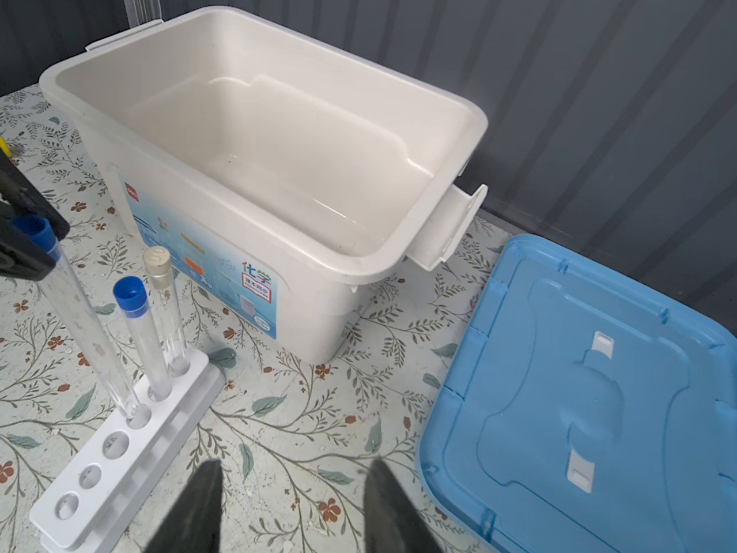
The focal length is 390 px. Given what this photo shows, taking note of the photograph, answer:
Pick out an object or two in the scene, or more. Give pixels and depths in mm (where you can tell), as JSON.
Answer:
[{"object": "cream-stoppered tube", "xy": [168, 312], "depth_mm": 232}, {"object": "blue-capped tube", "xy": [142, 342], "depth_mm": 215}, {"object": "held test tube", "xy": [87, 323]}]

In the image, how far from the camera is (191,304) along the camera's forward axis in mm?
373

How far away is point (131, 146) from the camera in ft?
0.791

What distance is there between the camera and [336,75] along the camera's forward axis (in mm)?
393

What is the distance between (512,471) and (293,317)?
0.710 feet

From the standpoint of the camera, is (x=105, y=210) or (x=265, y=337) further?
(x=105, y=210)

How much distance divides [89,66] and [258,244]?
0.759ft

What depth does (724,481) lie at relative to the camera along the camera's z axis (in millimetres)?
394

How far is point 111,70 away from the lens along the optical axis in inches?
12.40

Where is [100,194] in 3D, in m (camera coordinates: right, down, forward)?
(-0.334, -0.096, 0.426)

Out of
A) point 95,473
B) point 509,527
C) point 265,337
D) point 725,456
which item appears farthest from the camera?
point 725,456

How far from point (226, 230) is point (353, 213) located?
23.0 cm

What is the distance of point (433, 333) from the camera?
422 millimetres

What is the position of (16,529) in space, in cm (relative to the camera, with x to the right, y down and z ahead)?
(-24.7, 16.8, 23.7)

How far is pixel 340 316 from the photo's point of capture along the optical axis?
28.3 cm

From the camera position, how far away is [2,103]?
483mm

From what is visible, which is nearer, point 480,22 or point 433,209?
point 433,209

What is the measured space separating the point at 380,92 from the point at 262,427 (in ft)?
1.025
